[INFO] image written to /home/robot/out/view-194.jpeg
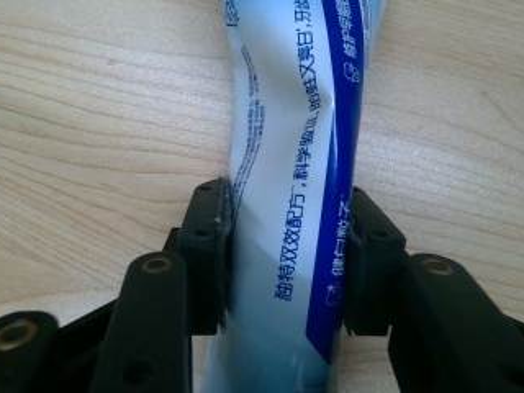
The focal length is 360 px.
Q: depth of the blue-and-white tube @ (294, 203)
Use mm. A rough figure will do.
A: 73
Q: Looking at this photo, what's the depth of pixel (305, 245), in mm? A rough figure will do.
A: 71
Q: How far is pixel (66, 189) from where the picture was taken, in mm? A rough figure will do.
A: 114
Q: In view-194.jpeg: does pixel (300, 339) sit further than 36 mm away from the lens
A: Yes
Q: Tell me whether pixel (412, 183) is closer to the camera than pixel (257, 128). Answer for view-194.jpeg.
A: No
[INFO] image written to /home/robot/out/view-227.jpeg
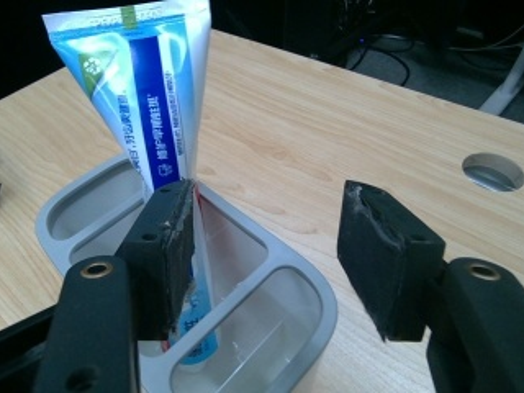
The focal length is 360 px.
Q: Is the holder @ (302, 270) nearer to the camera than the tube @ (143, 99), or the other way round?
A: tube
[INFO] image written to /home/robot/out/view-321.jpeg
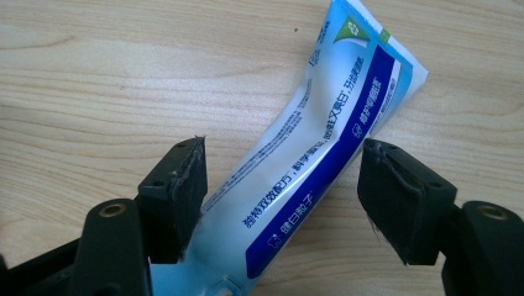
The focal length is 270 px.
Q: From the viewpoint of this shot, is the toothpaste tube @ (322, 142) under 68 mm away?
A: No
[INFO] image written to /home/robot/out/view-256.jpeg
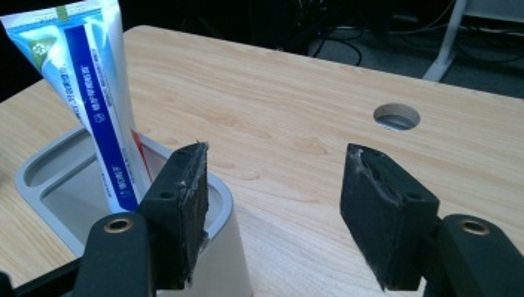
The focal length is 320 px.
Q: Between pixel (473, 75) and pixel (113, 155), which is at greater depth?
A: pixel (473, 75)
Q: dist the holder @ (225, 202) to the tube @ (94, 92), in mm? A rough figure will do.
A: 89
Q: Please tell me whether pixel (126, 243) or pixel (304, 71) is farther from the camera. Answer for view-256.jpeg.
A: pixel (304, 71)
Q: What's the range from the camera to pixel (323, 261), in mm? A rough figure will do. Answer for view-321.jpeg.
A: 118
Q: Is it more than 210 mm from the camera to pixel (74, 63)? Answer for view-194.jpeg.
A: No
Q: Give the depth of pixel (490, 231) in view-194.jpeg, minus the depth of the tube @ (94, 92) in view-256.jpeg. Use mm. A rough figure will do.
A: -51
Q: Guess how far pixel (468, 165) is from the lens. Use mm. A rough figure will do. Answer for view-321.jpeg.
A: 125
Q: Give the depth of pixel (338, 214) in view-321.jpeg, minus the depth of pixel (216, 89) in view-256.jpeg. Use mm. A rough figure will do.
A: -335
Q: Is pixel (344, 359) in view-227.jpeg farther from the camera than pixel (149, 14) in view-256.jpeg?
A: No
